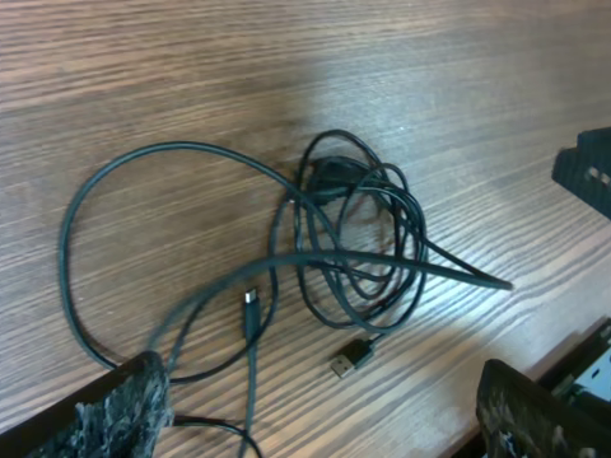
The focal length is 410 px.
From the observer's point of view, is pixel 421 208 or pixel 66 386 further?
pixel 421 208

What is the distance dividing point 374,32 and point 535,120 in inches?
7.26

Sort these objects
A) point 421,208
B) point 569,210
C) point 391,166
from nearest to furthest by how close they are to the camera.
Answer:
point 391,166, point 421,208, point 569,210

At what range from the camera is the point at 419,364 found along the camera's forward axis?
12.76 inches

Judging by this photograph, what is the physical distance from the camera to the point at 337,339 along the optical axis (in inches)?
11.08

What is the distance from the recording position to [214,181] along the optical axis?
0.227m

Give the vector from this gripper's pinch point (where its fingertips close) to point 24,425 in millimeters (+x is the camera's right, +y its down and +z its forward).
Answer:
(-45, -5, -33)

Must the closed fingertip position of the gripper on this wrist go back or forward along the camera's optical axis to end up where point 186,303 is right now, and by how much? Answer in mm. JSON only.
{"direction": "forward", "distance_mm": 134}

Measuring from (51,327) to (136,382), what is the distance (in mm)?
147

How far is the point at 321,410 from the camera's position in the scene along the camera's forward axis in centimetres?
28.3

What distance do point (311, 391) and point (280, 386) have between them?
0.025m

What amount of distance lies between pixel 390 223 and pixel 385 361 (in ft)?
0.343

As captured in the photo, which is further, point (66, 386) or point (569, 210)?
point (569, 210)

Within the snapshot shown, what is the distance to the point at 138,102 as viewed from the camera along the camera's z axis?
20.4 cm

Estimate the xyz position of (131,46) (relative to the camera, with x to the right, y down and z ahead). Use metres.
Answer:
(-0.082, -0.087, 0.200)

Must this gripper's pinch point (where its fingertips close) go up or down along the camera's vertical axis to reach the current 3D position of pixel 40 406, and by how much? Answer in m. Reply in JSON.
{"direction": "down", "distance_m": 0.051}

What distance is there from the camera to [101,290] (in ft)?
0.683

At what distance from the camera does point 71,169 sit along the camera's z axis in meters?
0.195

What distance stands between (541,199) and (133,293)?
351 millimetres

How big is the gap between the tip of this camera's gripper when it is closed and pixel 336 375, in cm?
20.3

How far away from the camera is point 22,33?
0.180 metres

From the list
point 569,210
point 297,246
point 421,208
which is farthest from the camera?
point 569,210

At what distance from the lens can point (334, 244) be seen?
265 mm

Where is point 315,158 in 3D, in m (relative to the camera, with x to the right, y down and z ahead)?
(0.006, -0.043, 0.254)

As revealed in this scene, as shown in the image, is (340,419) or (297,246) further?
(340,419)

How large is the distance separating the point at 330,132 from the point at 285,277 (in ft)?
0.308

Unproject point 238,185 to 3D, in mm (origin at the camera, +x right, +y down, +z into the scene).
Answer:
(-37, -25, 234)
